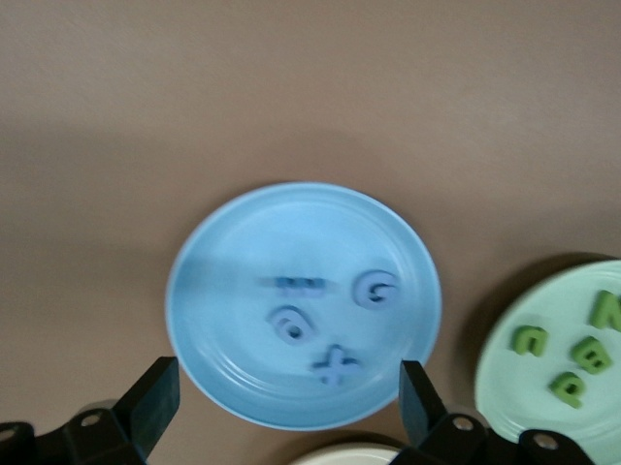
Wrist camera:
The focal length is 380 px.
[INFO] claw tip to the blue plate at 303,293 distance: 12.5 centimetres
